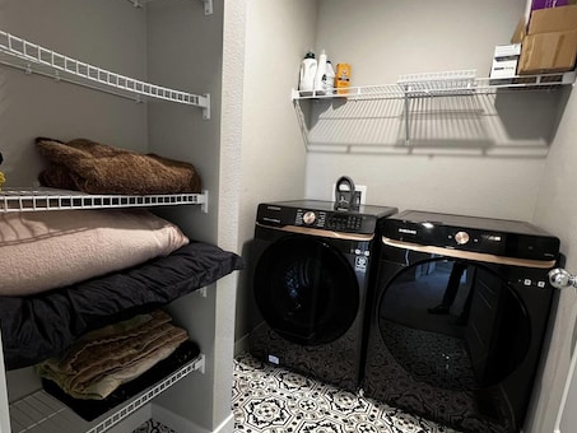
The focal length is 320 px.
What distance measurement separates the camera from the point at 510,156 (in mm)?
1889

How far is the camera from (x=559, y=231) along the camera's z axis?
1343mm

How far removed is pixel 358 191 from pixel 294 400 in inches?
51.9

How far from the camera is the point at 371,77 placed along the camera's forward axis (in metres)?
2.20

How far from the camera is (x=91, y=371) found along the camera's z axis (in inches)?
37.3

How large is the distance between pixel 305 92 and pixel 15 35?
154 centimetres

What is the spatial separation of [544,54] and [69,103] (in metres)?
1.92

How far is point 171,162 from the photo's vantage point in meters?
1.11

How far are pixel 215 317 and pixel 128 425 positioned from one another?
0.69 metres

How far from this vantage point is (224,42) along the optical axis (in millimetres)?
1106

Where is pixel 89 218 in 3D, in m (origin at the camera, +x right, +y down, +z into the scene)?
(-0.57, 0.01, 0.92)

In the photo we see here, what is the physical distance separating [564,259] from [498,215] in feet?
2.36

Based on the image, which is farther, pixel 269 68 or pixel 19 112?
pixel 269 68

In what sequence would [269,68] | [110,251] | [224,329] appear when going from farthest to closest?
[269,68] → [224,329] → [110,251]

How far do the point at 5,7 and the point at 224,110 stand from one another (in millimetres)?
631

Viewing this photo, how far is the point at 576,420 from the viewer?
71 centimetres

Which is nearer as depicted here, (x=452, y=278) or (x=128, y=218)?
(x=128, y=218)

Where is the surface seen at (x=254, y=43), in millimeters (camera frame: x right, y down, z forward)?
(-186, -909, 1776)

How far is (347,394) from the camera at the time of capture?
5.55ft

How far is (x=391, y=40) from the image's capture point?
2.13m

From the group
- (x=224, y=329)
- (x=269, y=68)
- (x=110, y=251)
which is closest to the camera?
(x=110, y=251)

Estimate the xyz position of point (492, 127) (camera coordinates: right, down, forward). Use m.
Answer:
(1.18, -0.50, 1.93)

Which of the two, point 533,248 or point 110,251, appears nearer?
point 110,251
